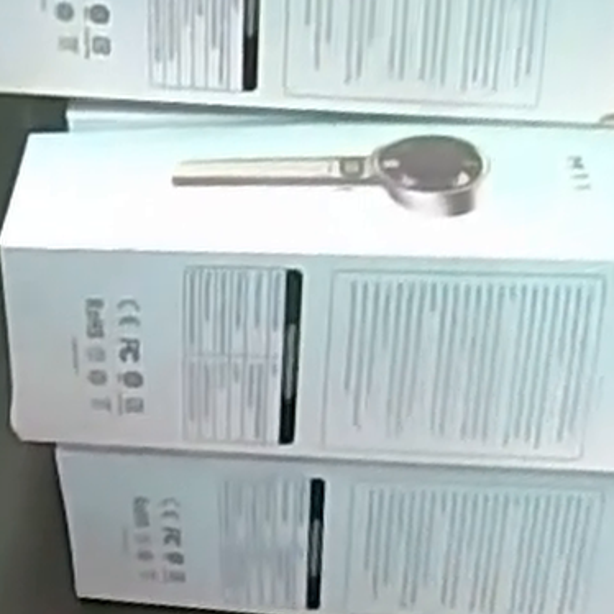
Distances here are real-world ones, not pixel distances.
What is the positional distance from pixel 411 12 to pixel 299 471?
4.81 inches

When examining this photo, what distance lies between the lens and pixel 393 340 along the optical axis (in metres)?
0.322

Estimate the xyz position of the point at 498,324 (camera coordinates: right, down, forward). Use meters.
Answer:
(0.047, 0.004, 0.319)

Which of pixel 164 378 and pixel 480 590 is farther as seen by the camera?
pixel 480 590

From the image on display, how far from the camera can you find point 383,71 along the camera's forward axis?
0.345 metres

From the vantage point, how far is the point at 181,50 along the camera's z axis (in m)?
0.345

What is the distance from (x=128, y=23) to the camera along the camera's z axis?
34.3 centimetres

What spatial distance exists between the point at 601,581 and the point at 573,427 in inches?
2.07

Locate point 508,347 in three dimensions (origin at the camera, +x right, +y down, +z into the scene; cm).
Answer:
(5.0, 1.0, 32.3)

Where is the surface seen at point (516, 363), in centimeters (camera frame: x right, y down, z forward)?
(5.2, 1.4, 32.4)

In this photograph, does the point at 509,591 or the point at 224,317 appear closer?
the point at 224,317

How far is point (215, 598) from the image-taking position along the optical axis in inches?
14.47

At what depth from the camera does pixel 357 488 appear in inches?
13.47

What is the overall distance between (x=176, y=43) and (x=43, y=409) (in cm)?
10.1

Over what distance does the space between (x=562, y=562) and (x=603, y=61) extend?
134mm

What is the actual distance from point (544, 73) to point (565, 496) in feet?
0.365

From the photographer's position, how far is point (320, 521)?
1.145 feet

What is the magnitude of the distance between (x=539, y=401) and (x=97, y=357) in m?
0.112

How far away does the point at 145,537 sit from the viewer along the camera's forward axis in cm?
35.4

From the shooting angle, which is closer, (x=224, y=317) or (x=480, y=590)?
(x=224, y=317)

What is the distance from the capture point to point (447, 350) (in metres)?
0.323
